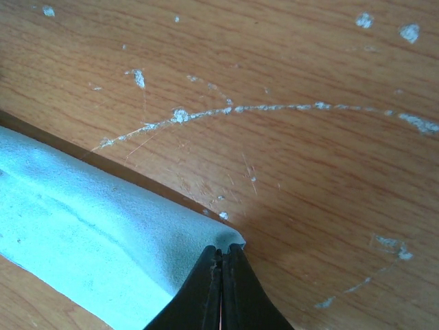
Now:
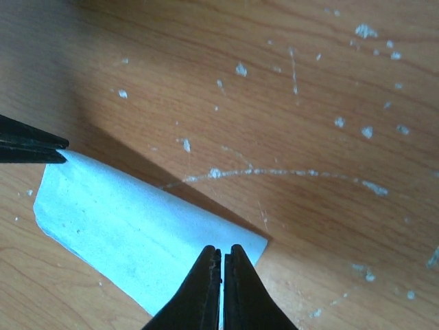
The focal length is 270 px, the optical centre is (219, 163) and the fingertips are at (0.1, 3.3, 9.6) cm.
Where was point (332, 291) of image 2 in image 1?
[349, 274]
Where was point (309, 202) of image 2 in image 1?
[316, 150]
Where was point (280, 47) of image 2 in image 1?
out of view
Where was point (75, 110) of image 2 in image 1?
out of view
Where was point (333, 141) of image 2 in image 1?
[354, 53]
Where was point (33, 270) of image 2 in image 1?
out of view
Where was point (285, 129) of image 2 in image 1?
[278, 41]
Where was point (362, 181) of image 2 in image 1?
[399, 114]
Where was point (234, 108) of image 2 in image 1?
[202, 16]
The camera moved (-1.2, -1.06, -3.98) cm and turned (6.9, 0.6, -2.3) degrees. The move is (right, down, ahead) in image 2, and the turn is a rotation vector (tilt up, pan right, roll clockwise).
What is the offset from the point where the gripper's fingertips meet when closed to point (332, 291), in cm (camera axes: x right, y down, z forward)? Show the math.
Match in image 1: (349, 274)
Lens distortion: small
Corrected for the turn = (349, 274) rotated by (-6.9, -0.6, 2.3) degrees = (348, 319)
Shift in y = 319 - 291 = 28 px
Pixels from centre = 319 - 163 = 156 px
Depth = (focal length · move down - pixels from centre · move ahead) / shift = (270 · (-1.06) - 156 · (-3.98)) / 28 = (-286.2 - (-620.88)) / 28 = 334.68 / 28 = 12.0 cm
Right of the camera = (x - centre x) · depth / focal length = (332 - 219) · 12.0 / 270 = 5.0 cm
Down from the camera = (y - centre y) · depth / focal length = (291 - 163) · 12.0 / 270 = 5.7 cm
Offset = (right, down, depth) - fingertips = (5.0, 5.7, 12.0) - (0.1, 3.3, 9.6) = (4.9, 2.4, 2.4) cm
Between the fingers? no
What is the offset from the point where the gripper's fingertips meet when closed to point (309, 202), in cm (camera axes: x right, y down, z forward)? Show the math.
Match in image 1: (316, 150)
Lens distortion: small
Corrected for the turn = (316, 150) rotated by (-6.9, -0.6, 2.3) degrees = (313, 186)
Shift in y = 186 - 202 = -16 px
Pixels from centre = 186 - 163 = 23 px
Depth = (focal length · move down - pixels from centre · move ahead) / shift = (270 · (-1.06) - 23 · (-3.98)) / (-16) = (-286.2 - (-91.54)) / (-16) = -194.66 / (-16) = 12.2 cm
Right of the camera = (x - centre x) · depth / focal length = (309 - 219) · 12.2 / 270 = 4.1 cm
Down from the camera = (y - centre y) · depth / focal length = (202 - 163) · 12.2 / 270 = 1.8 cm
Offset = (right, down, depth) - fingertips = (4.1, 1.8, 12.2) - (0.1, 3.3, 9.6) = (4.0, -1.5, 2.6) cm
Between the fingers? no
